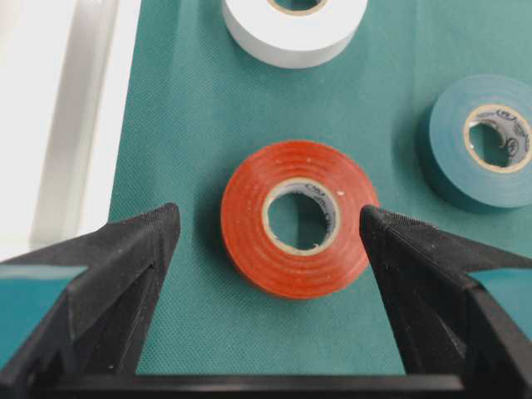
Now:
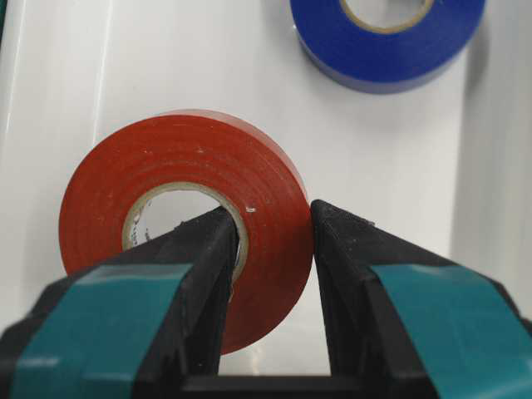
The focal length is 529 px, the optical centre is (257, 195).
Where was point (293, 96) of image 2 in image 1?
out of view
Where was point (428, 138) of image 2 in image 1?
[34, 81]
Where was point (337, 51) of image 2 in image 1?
out of view
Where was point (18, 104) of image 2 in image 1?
out of view
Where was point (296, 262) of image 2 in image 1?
moved
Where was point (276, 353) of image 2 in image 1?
out of view
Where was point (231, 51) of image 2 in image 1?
out of view
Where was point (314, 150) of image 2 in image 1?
out of view
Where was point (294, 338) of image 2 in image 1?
out of view
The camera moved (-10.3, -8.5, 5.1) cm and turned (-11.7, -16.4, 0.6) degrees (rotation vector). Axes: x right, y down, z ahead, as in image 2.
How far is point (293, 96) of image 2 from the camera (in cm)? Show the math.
Same point in image 1: out of view, so can't triangulate
Depth by eye ≈ 22.1 cm
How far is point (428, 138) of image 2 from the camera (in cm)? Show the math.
Same point in image 1: (34, 81)
Lens distortion: small
With the camera's turn undone = (34, 81) rotated by (11.7, 16.4, -0.6) degrees = (187, -24)
Disparity in x = 187 − 428 = -241 px
Pixels from centre = 187 − 257 = -70 px
Depth = (focal length × move right − pixels from centre × move ahead) / disparity = (529 × (-10.3) − (-70) × 5.1) / (-241) = (-5448.7 − (-357)) / (-241) = -5091.7 / (-241) = 21.1 cm
